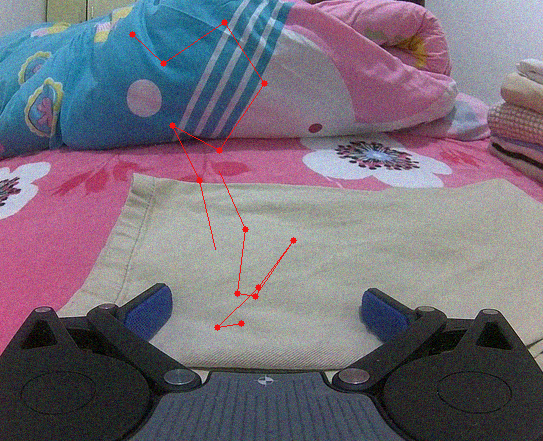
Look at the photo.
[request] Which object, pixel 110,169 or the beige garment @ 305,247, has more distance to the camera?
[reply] Pixel 110,169
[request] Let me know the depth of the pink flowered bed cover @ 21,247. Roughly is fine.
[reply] 203 mm
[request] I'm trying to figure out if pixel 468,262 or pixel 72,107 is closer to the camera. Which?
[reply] Pixel 468,262
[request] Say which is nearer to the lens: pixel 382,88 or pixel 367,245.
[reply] Pixel 367,245
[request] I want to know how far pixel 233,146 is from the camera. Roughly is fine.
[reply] 437 mm
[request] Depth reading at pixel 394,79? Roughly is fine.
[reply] 416 mm
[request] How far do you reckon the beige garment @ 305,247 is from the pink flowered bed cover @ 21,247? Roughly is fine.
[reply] 259 mm
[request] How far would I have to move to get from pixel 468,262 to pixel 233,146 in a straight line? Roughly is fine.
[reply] 358 mm
